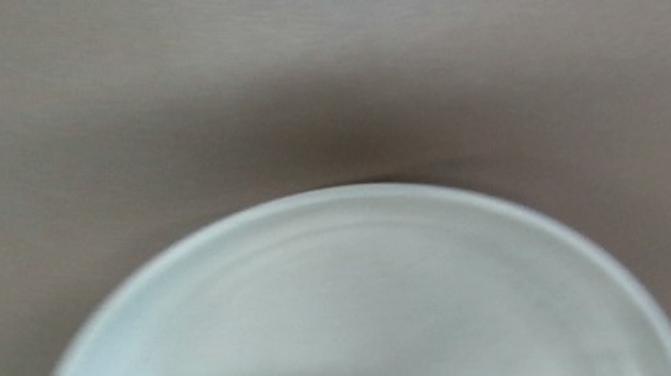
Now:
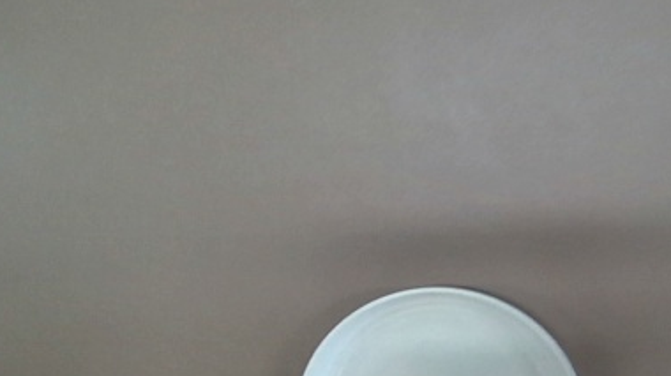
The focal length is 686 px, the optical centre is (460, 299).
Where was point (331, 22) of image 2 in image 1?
out of view
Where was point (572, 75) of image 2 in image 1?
out of view
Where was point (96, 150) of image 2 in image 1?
out of view
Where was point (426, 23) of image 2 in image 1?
out of view
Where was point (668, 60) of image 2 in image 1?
out of view
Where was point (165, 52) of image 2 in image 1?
out of view
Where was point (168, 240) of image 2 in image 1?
out of view
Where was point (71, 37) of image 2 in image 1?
out of view
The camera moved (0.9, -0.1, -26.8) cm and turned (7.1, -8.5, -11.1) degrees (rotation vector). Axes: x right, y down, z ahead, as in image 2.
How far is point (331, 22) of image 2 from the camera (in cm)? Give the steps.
In image 1: out of view, so can't triangulate
Depth ≈ 44.2 cm
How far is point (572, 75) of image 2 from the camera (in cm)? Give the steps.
In image 1: out of view, so can't triangulate
Depth ≈ 43.8 cm
